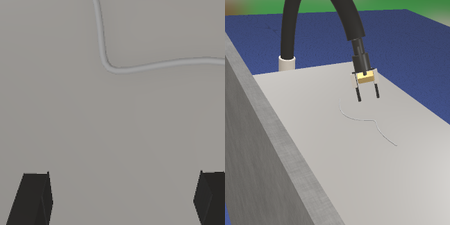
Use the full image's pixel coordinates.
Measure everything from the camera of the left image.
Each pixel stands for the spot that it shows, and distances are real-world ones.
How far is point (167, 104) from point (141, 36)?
About 47 millimetres.
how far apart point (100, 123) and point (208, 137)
About 73 millimetres.
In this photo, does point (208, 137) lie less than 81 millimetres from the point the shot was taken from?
No.
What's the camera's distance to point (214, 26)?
About 164 millimetres.
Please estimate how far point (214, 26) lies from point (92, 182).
About 137 millimetres.
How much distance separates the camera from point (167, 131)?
About 184 millimetres.
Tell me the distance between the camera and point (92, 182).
About 209 millimetres.
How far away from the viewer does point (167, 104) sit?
About 182 millimetres.
